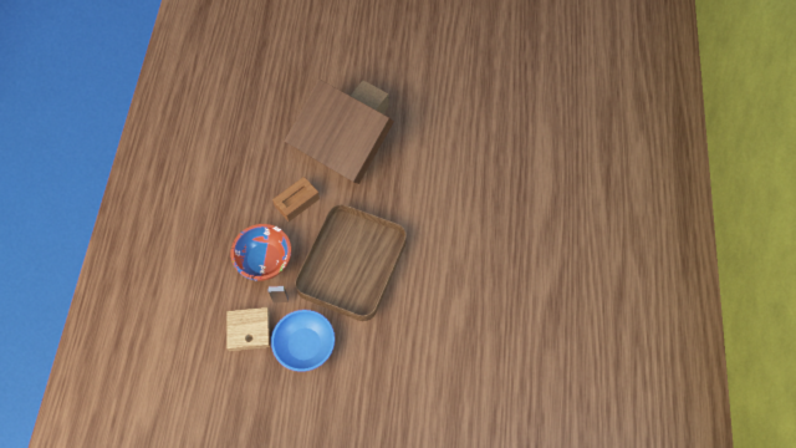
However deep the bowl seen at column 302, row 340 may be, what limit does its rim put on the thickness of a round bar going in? 85 millimeters
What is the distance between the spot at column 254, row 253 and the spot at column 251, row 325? 122 millimeters
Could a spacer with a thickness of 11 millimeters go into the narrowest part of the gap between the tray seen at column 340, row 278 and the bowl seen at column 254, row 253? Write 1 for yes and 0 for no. 1
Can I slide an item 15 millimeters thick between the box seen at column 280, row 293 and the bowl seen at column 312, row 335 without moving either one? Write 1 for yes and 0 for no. 1
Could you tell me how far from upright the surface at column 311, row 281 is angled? 90°
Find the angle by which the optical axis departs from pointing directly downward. 25°
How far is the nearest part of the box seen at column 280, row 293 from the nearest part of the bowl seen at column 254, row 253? 22 millimeters
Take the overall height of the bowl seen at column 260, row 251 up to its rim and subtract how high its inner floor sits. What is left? 28 millimeters
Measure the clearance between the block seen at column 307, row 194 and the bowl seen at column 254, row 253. 26 millimeters
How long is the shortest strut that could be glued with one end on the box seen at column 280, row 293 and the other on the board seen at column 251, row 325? 13 millimeters
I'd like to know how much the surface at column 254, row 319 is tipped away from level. 0°
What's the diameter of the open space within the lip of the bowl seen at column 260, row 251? 82 millimeters
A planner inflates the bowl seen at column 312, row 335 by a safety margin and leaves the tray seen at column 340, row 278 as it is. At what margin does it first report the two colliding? 18 millimeters
